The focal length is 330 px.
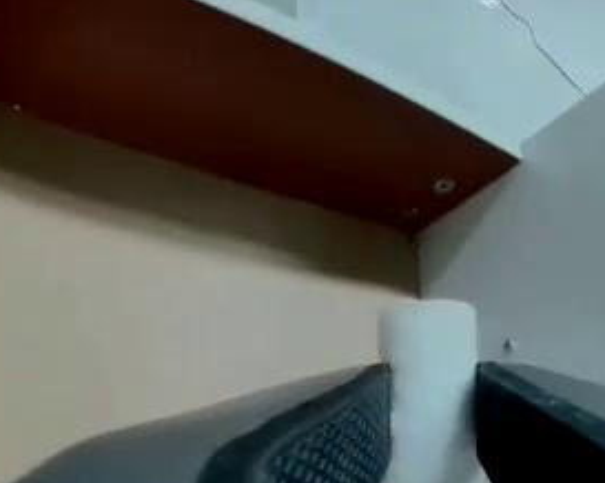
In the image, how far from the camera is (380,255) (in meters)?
0.23

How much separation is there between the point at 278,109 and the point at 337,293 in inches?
4.55

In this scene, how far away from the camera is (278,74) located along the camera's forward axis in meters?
0.13

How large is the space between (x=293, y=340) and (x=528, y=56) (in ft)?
4.43

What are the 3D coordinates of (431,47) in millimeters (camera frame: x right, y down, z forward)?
(408, -684, 988)

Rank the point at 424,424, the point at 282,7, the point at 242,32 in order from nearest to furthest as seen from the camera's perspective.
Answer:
the point at 424,424
the point at 242,32
the point at 282,7

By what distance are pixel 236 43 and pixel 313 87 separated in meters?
0.04

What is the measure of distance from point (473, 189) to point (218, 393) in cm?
18.3

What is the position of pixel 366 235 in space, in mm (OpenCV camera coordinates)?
(43, -3, 227)

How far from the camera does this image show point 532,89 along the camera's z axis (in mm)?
865

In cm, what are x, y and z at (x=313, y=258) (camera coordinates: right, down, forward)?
(0.7, 1.0, 21.4)

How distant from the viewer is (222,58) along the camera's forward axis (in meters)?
0.13

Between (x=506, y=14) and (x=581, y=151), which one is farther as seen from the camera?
(x=506, y=14)

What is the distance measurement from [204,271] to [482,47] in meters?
1.27

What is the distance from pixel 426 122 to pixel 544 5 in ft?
6.15

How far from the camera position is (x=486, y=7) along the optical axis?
1.11m

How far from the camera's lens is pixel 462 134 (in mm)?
141

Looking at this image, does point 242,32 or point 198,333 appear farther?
point 198,333

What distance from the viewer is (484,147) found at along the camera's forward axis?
145 millimetres

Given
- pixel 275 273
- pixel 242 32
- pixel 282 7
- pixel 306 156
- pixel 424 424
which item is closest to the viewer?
pixel 424 424

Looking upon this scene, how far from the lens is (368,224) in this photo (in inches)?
9.02

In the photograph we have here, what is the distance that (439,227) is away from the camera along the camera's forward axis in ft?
0.69
